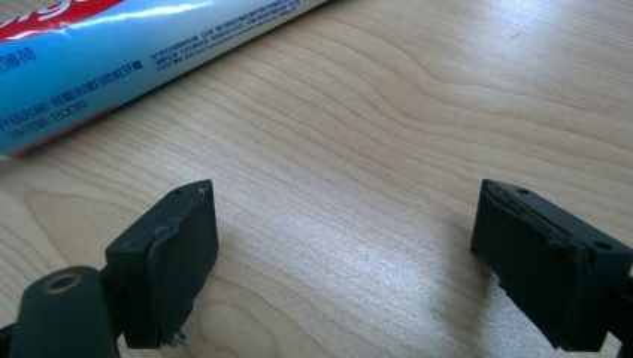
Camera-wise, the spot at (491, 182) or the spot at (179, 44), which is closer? Going with the spot at (491, 182).
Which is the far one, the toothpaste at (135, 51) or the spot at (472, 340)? The toothpaste at (135, 51) is further away.
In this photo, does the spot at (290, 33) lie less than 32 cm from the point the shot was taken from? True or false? True
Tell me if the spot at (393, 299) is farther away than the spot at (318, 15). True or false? False
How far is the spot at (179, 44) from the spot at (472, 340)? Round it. Somewhere around 14 cm.
